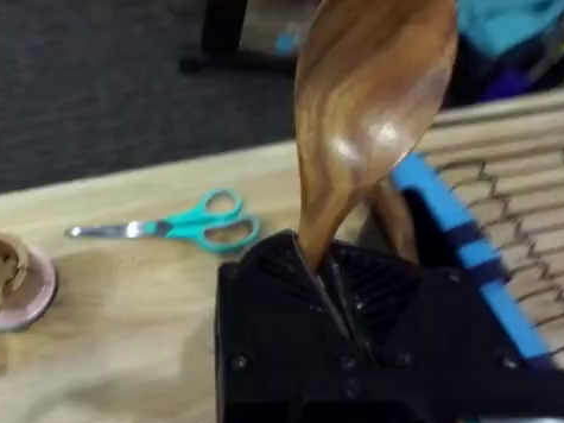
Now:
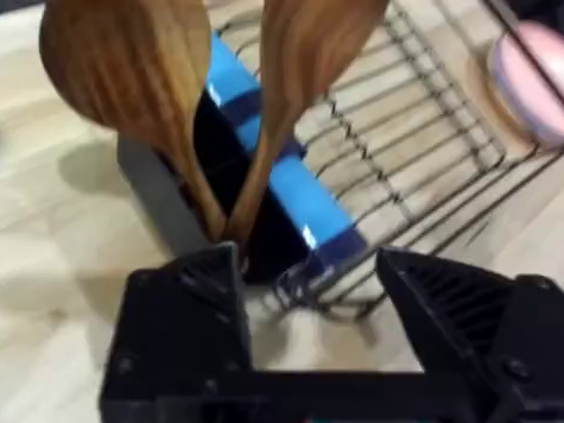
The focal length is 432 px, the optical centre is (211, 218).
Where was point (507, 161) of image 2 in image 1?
out of view
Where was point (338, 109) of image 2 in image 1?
[536, 251]
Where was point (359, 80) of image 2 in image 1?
[552, 229]
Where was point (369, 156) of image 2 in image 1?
out of view
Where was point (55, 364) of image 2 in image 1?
hidden
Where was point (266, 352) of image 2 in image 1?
out of view
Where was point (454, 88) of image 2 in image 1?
out of view
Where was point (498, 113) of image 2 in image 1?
out of view
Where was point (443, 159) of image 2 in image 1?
out of view
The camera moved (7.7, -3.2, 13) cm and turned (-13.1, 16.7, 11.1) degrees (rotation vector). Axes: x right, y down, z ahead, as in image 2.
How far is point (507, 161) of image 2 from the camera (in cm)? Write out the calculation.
In image 1: out of view, so can't triangulate
Depth by eye ≈ 53.8 cm
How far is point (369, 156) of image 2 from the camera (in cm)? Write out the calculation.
In image 1: out of view, so can't triangulate
Depth by eye ≈ 46.8 cm
